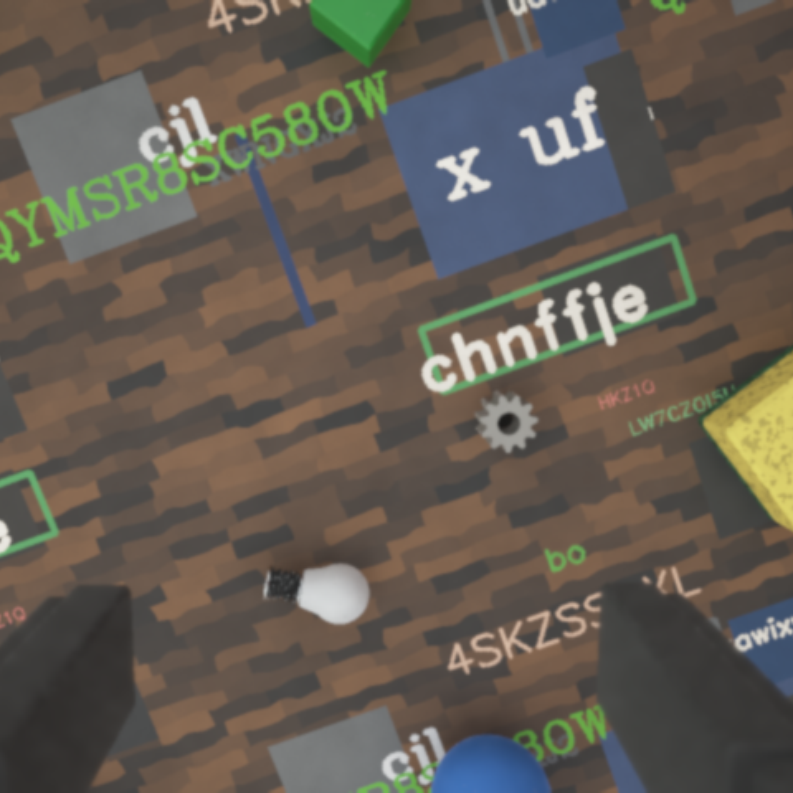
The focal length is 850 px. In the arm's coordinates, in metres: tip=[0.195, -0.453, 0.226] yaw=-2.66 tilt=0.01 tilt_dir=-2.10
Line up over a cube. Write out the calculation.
Cube: pixel (359, 23)
Where the gripper would land: (362, 385)
Gap right in the picture ≈ -0.001 m
Gap up in the picture ≈ 0.154 m
Picture right, in the arm's axes = (cos(yaw), sin(yaw)) = (cos(-2.66), sin(-2.66)) = (-0.886, -0.463)
Picture up, in the arm's axes = (-sin(yaw), cos(yaw)) = (0.463, -0.886)
Move = gap right * picture right + gap up * picture up = -0.001 * (-0.886, -0.463) + 0.154 * (0.463, -0.886) = (0.072, -0.136) m
Goal = tip + move = (0.195, -0.453) + (0.072, -0.136) = (0.267, -0.589) m
Distance to move = sqrt(0.072^2 + (-0.136)^2) = 0.154 m
Lined up to begin with (within 0.02 m)? 0.154 >= 0.02, so no
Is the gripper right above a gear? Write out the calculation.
Gear: pixel (516, 427)
Where the gripper would land: (362, 385)
Gap right in the picture ≈ 0.072 m
Gap up in the picture ≈ -0.018 m
Picture right, in the arm's axes = (cos(yaw), sin(yaw)) = (cos(-2.66), sin(-2.66)) = (-0.886, -0.463)
Picture up, in the arm's axes = (-sin(yaw), cos(yaw)) = (0.463, -0.886)
Move = gap right * picture right + gap up * picture up = 0.072 * (-0.886, -0.463) + (-0.018) * (0.463, -0.886) = (-0.072, -0.017) m
Goal = tip + move = (0.195, -0.453) + (-0.072, -0.017) = (0.123, -0.470) m
Distance to move = sqrt((-0.072)^2 + (-0.017)^2) = 0.074 m
Lined up (within 0.02 m)? 0.074 >= 0.02, so no
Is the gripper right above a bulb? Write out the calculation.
Bulb: pixel (322, 590)
Where the gripper would land: (362, 385)
Gap right in the picture ≈ -0.018 m
Gap up in the picture ≈ -0.092 m
Picture right, in the arm's axes = (cos(yaw), sin(yaw)) = (cos(-2.66), sin(-2.66)) = (-0.886, -0.463)
Picture up, in the arm's axes = (-sin(yaw), cos(yaw)) = (0.463, -0.886)
Move = gap right * picture right + gap up * picture up = -0.018 * (-0.886, -0.463) + (-0.092) * (0.463, -0.886) = (-0.027, 0.090) m
Goal = tip + move = (0.195, -0.453) + (-0.027, 0.090) = (0.168, -0.363) m
Distance to move = sqrt((-0.027)^2 + 0.090^2) = 0.094 m
Lined up (within 0.02 m)? 0.094 >= 0.02, so no
